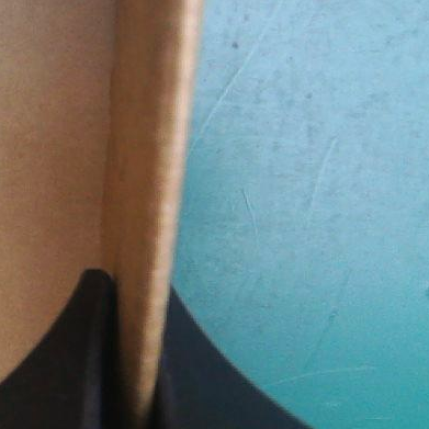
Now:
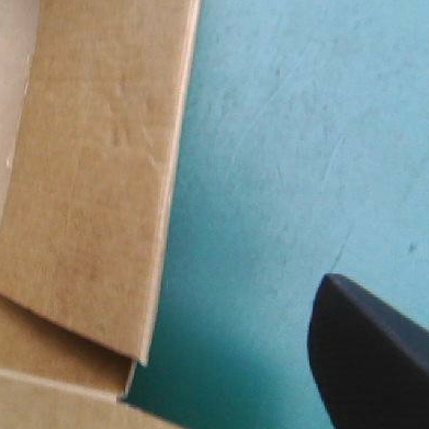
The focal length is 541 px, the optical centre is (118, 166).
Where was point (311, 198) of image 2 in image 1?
[292, 235]
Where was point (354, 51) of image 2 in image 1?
[351, 9]
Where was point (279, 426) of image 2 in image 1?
out of view
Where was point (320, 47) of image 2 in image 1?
[300, 7]
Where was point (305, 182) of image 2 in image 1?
[284, 214]
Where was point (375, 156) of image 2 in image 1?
[382, 168]
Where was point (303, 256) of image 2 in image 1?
[284, 315]
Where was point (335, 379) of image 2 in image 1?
on the gripper
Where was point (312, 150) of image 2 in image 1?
[292, 168]
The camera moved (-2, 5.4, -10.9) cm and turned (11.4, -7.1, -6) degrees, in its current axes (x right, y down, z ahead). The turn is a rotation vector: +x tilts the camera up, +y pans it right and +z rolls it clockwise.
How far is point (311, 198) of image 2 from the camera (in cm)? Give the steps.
Match in image 1: (292, 235)
Lens distortion: small
Corrected for the turn = (292, 235) rotated by (-11.4, 7.1, 6) degrees = (366, 379)
Shift in y = 379 − 198 = 181 px
Pixels from centre = 379 − 166 = 213 px
Depth = (focal length × move down − pixels from centre × move ahead) ÷ shift = (541 × 5.4 − 213 × (-10.9)) ÷ 181 = (2921.4 − (-2321.7)) ÷ 181 = 5243.1 ÷ 181 = 29.0 cm
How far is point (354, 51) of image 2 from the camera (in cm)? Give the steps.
Match in image 1: (351, 9)
Lens distortion: small
Corrected for the turn = (351, 9) rotated by (-11.4, 7.1, 6) degrees = (436, 144)
Shift in y = 144 − 51 = 93 px
Pixels from centre = 144 − 166 = -22 px
Depth = (focal length × move down − pixels from centre × move ahead) ÷ shift = (541 × 5.4 − (-22) × (-10.9)) ÷ 93 = (2921.4 − 239.8) ÷ 93 = 2681.6 ÷ 93 = 28.8 cm
